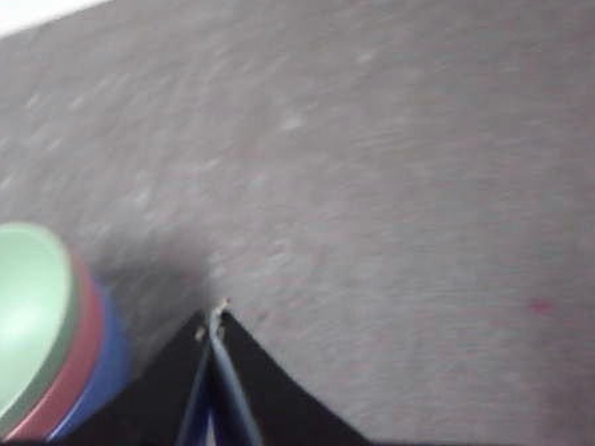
[INFO] TCP correction for the blue bowl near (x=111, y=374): 0.056 m left, then 0.135 m down
[INFO] the blue bowl along-axis offset from the fingertips: 0.165 m
